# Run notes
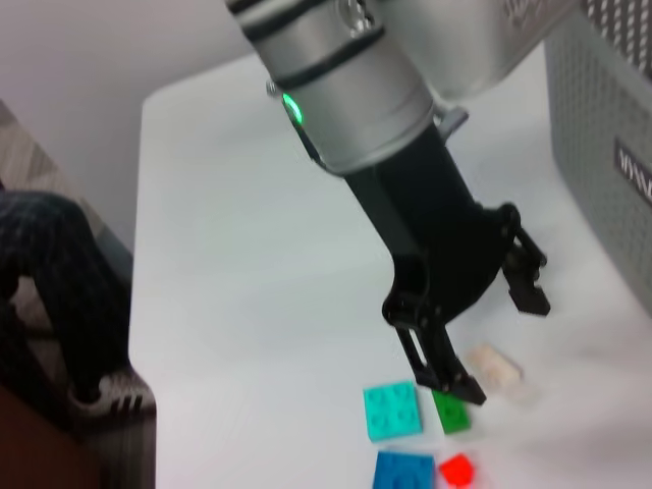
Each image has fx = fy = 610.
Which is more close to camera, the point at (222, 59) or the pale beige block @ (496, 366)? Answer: the pale beige block @ (496, 366)
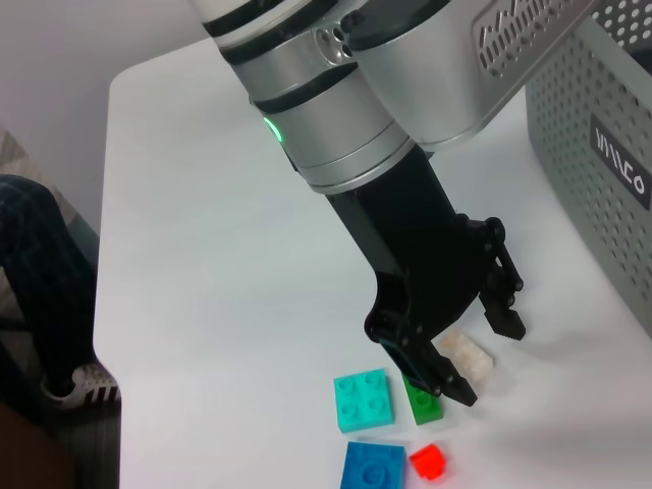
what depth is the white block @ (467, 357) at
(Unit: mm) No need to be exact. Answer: 364mm
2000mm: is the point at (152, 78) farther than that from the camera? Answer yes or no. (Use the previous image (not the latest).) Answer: no
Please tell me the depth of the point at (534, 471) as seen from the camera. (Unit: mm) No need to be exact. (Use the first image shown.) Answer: 329mm
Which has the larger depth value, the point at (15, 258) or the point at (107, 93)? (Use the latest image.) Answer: the point at (15, 258)
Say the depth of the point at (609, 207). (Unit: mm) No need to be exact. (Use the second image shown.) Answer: 324mm
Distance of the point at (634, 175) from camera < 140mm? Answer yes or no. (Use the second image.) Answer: no
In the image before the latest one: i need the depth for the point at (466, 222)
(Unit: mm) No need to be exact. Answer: 273mm
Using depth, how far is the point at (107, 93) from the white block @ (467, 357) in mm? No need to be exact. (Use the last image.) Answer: 600mm
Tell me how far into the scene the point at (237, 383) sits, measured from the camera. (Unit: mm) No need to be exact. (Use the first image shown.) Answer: 422mm
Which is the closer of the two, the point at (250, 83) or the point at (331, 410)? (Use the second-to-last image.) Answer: the point at (331, 410)
